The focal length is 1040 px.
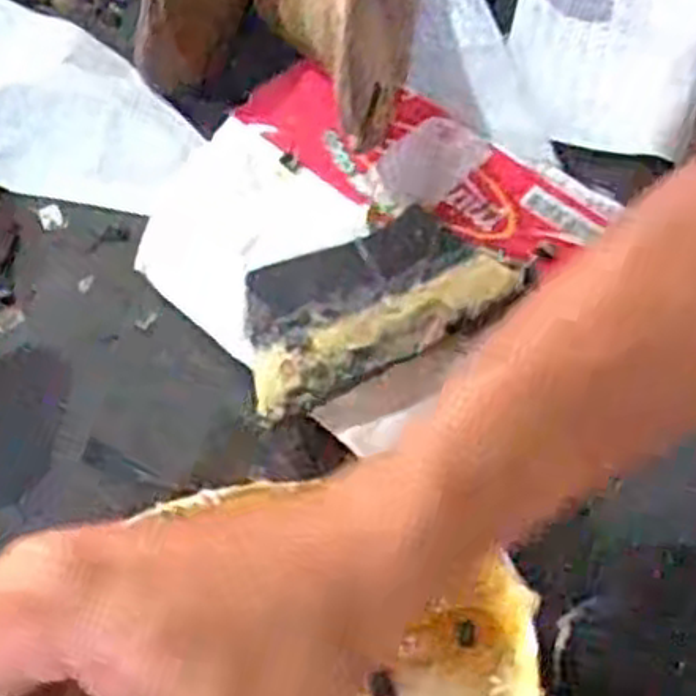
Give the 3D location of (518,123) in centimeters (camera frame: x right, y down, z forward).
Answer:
(10.3, -13.7, 62.6)

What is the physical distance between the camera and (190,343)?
1.851ft

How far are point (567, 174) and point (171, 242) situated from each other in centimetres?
23.5

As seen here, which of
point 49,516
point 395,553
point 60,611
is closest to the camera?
point 60,611

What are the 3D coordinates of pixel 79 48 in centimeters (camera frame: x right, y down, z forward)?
(-16.9, -18.9, 62.7)

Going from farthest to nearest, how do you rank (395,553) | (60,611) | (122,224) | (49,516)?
(122,224), (49,516), (395,553), (60,611)

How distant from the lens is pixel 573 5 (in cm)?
68.3

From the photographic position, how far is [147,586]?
0.756 feet

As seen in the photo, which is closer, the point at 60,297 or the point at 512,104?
the point at 60,297

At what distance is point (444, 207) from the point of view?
1.938 ft

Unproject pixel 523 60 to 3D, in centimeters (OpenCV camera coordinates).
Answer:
(11.2, -18.5, 66.1)

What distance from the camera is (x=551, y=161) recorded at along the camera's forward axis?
61.6 cm

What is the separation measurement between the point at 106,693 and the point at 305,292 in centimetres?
34.4

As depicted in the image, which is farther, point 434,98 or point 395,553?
point 434,98

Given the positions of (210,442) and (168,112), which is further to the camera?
(168,112)

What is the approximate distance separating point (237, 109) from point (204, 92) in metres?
0.02

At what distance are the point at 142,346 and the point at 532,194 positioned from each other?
0.24 metres

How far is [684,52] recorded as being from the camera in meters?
0.65

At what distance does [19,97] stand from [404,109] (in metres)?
0.23

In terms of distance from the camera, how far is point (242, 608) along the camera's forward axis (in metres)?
0.23

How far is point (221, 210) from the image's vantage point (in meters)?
0.60

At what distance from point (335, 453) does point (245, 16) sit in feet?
0.92

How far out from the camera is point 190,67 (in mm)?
612
